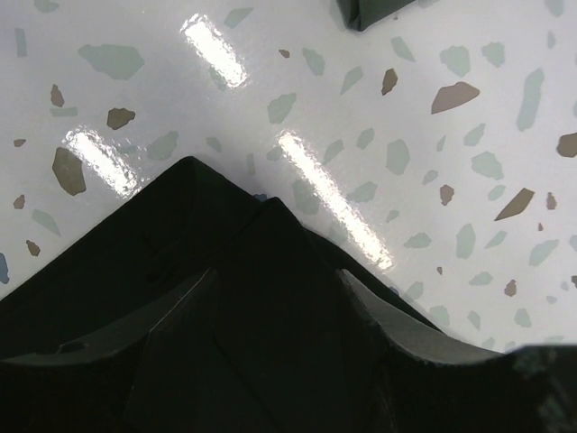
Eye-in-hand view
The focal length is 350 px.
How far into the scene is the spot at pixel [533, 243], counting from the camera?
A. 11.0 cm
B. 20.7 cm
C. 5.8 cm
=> B
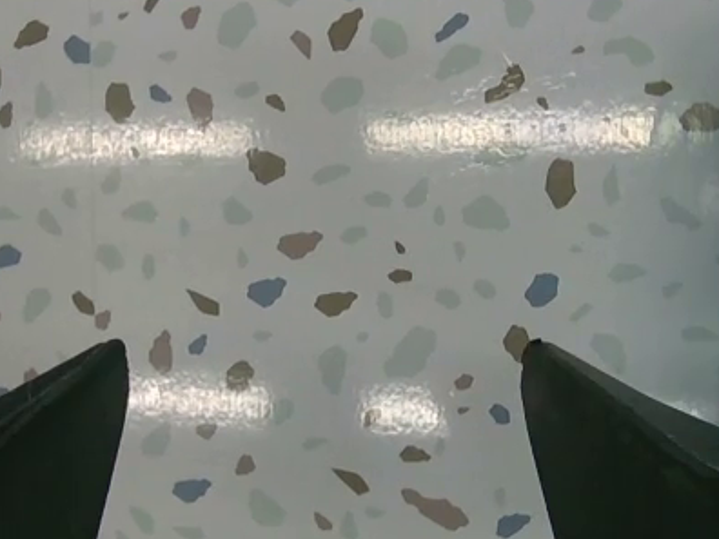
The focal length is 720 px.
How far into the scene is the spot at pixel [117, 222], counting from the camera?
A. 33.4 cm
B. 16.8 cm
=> A
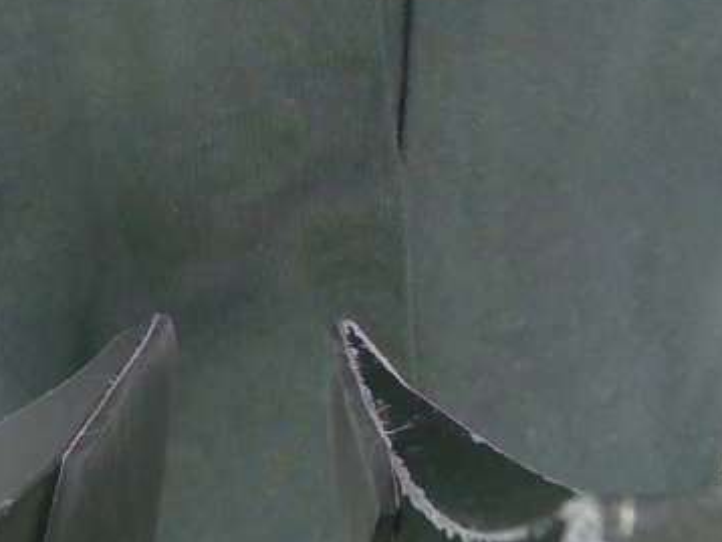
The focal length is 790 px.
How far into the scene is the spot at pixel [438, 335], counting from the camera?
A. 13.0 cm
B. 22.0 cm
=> B
